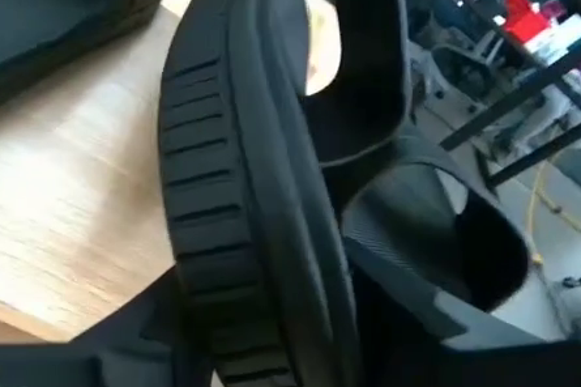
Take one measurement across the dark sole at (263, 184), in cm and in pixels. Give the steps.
Physical span ≈ 2.6 cm
Edge pixels: (165, 200), (320, 175)
Span in the image = √((320 − 165)² + (200 − 175)²) = 157 px
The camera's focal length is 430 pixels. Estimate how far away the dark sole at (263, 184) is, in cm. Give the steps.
Distance = focal length × physical span ÷ span in the image = 430 × 2.6 ÷ 157 = 7.1 cm
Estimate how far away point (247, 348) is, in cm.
7.0
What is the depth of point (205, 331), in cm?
7.0
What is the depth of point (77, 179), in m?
0.164
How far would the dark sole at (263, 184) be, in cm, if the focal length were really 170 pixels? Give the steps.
Distance = focal length × physical span ÷ span in the image = 170 × 2.6 ÷ 157 = 2.8 cm
